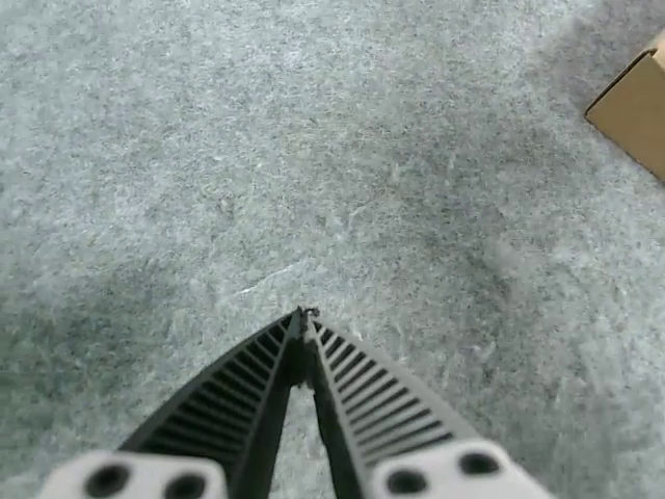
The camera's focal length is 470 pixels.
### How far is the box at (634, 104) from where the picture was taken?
Around 23.9 cm.

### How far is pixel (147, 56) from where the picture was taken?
Around 24.1 cm.

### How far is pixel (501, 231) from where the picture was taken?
Around 23.0 cm.

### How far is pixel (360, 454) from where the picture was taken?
Around 8.0 cm.

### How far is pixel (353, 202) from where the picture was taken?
Around 22.5 cm.

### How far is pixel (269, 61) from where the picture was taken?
Around 24.9 cm.

